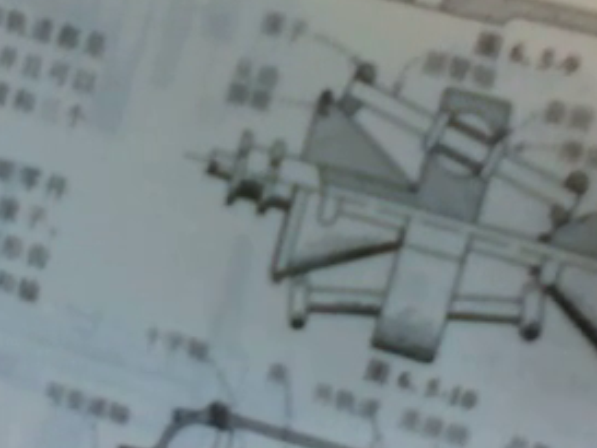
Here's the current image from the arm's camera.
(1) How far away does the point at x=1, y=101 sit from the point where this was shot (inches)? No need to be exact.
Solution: ~4 in
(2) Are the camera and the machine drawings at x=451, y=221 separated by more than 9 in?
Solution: nope
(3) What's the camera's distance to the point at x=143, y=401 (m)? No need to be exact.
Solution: ~0.11 m
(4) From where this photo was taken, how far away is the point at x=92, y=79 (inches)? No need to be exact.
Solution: ~4 in
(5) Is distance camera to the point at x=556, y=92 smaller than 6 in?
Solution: yep
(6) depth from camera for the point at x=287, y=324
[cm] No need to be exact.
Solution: ~11 cm
